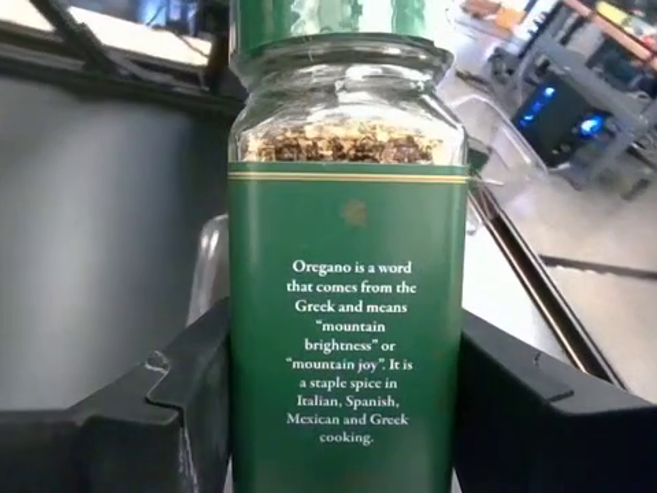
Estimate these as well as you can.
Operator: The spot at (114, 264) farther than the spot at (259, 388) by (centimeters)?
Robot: 27.0
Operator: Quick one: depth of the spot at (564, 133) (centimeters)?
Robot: 306.0
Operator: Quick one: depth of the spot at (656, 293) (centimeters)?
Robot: 258.2
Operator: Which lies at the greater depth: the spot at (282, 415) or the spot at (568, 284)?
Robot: spot at (568, 284)
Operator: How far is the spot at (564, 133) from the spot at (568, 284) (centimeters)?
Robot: 127.7
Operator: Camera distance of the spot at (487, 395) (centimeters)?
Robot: 7.5
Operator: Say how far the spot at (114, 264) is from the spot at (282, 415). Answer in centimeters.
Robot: 31.5
